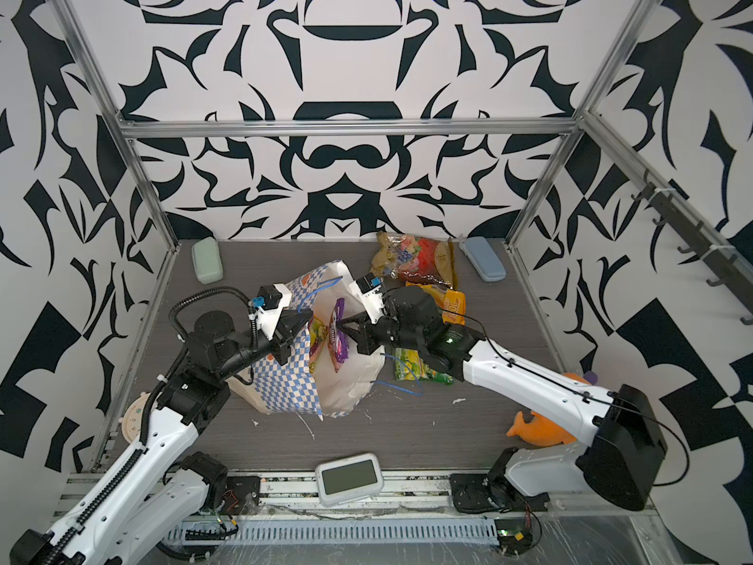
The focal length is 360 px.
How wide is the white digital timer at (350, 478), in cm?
7.6
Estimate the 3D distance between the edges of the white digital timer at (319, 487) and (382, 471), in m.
0.13
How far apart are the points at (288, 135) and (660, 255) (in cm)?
90.4
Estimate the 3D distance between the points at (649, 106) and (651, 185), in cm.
18.2
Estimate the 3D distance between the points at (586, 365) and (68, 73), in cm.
142.0
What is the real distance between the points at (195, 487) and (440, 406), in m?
0.56
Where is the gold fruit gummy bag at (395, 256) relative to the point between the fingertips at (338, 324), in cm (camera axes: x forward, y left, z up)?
37.7, -19.5, 16.9
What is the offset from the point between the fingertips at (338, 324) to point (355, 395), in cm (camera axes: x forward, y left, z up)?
-1.1, -3.7, -14.7
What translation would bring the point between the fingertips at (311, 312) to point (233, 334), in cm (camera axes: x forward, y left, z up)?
-16.2, 10.6, -1.6
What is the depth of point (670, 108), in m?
0.71
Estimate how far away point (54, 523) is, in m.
0.41
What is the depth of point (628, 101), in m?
0.81
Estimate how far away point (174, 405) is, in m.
0.51
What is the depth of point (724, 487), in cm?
60.8
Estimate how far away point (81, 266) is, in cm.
83.6
